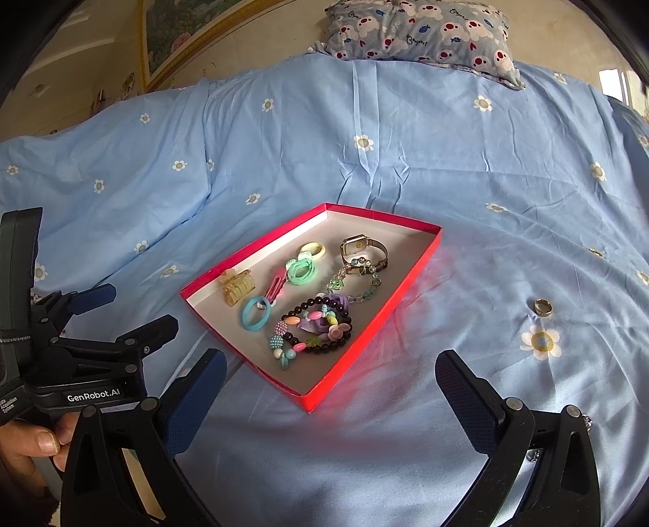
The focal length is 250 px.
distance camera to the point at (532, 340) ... 0.164 m
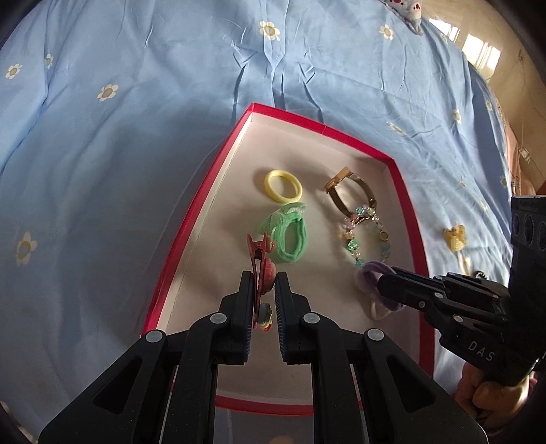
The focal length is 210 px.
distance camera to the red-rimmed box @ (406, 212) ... 0.202 m
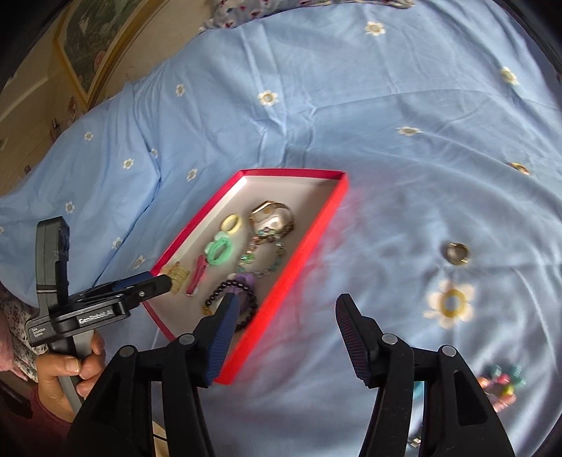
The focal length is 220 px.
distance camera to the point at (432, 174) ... 0.212 m
